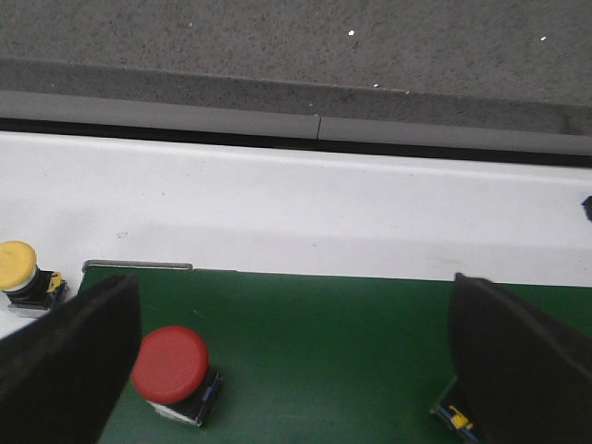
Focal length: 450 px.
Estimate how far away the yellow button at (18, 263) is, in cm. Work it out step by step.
Actual size ≈ 3.2 cm
Endpoints: (18, 240), (18, 285)
Apparent size = 285 - 240 = 45 px
Distance from the camera = focal length × actual size / apparent size = 450 × 3.2 / 45 = 32.0 cm
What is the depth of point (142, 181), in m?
0.457
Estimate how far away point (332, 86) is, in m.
0.417
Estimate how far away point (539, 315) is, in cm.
7.9
